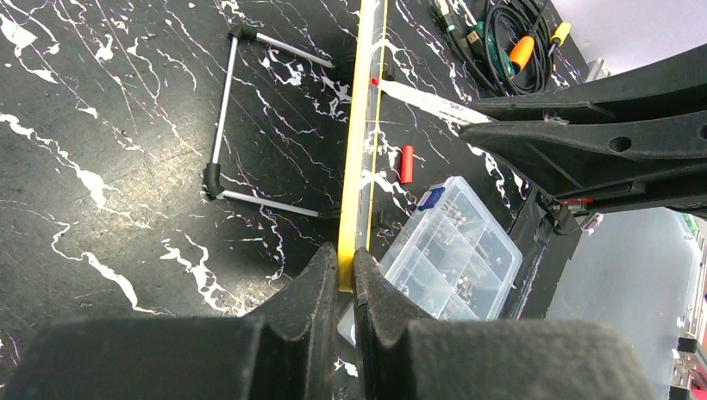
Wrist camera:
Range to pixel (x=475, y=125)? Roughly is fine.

About 217 millimeters.

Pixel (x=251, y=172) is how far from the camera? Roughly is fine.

Approximately 314 millimeters.

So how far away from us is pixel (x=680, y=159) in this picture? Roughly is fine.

Around 175 millimeters.

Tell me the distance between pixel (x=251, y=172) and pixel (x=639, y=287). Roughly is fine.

Approximately 717 millimeters.

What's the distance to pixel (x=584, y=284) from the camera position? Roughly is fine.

About 567 millimeters from the camera.

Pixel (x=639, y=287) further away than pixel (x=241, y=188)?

Yes.

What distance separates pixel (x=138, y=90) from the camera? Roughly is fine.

About 276 millimeters from the camera.

